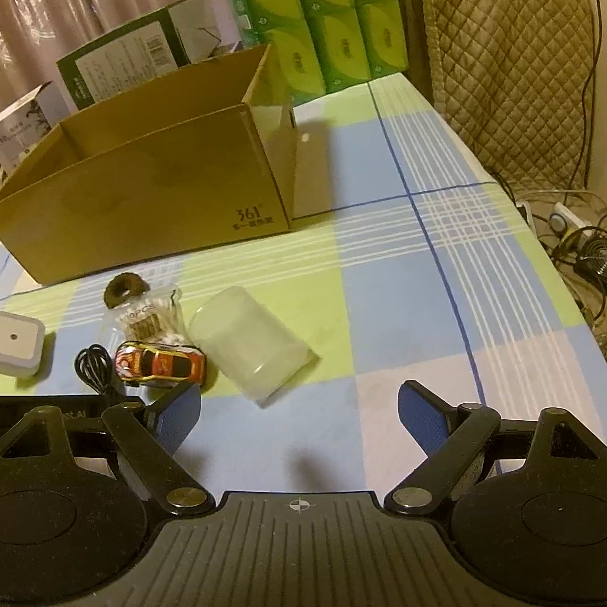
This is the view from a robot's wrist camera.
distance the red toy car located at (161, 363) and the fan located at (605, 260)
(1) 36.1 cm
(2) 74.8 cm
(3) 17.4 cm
(2) 74.8 cm

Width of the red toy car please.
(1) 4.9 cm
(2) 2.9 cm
(2) 2.9 cm

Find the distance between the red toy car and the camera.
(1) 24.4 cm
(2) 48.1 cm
(1) 24.4 cm

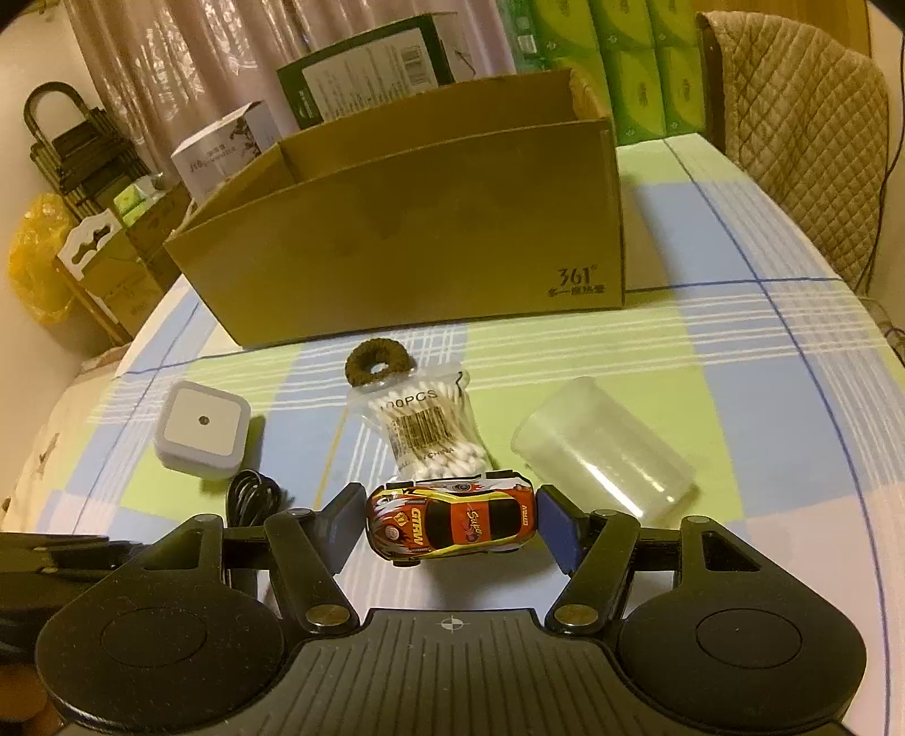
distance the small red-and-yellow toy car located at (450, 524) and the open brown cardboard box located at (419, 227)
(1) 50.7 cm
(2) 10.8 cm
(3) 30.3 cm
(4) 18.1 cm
(4) 18.1 cm

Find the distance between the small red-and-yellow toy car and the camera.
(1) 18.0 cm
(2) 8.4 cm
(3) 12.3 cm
(3) 12.3 cm

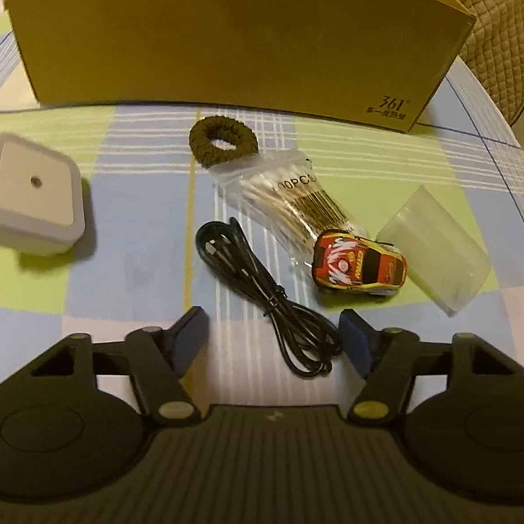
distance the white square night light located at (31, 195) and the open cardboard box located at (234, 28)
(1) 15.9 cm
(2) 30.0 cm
(1) 15.9 cm

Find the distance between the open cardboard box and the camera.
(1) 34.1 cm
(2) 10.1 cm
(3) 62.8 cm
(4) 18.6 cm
(4) 18.6 cm

